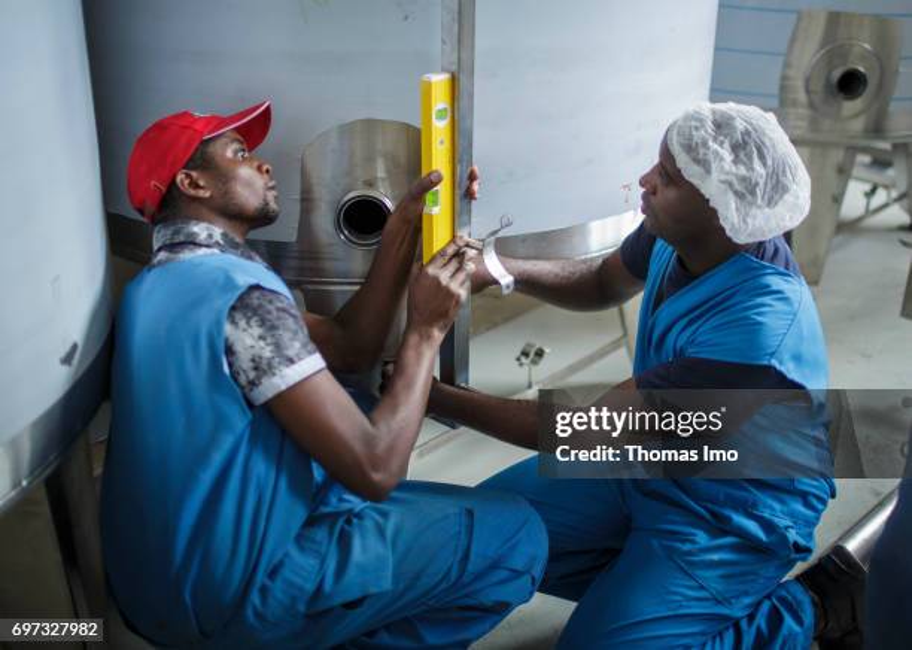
**In this photo, does the yellow spirit level seen at (438,161) lie less than 4.3 m from the point the shot was taken from? Write 1 for yes and 0 for no.**
1

**How much farther from the viewer is the spot at pixel (435,455) than the red baseball cap seen at (181,148)? [m]**
1.20

**Check whether the distance from the camera to the blue work shirt seen at (194,459) is below 1.6 m. Write 1 for yes and 0 for no.**
0

**the spot at pixel (559,461) vs the grey sleeve seen at (267,345), which is further away**
spot at pixel (559,461)

